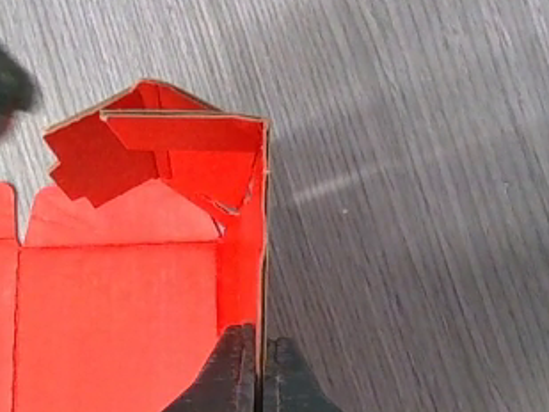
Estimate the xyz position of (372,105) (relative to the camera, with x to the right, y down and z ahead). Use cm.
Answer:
(3.1, -3.2, 22.7)

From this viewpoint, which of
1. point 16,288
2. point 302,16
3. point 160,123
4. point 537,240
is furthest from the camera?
point 16,288

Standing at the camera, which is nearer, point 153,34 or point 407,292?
point 407,292

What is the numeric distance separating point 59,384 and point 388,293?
0.122m

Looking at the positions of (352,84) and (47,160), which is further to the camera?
(47,160)

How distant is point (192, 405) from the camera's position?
9.9cm

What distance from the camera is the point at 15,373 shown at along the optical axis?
0.253m

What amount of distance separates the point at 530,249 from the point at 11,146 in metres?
0.185

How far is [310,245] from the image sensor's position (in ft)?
0.755

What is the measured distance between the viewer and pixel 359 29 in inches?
9.00

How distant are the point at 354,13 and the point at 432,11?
2.5 centimetres

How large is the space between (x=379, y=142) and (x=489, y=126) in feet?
0.112

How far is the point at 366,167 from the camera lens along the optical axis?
0.227 m

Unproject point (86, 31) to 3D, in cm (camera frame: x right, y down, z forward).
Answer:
(-6.7, -6.2, 25.3)

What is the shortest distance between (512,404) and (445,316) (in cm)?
3.4

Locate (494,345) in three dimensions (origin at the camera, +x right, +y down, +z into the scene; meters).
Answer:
(0.069, 0.044, 0.215)

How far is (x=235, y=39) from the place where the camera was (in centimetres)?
23.9

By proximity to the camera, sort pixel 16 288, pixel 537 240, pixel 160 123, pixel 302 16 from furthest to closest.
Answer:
pixel 16 288 → pixel 302 16 → pixel 537 240 → pixel 160 123

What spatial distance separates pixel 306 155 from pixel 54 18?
0.349 feet

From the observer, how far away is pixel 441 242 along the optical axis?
0.220 m

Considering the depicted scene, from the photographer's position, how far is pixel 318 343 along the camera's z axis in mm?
228

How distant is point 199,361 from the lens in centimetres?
23.4

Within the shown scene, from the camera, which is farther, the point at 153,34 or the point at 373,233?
the point at 153,34
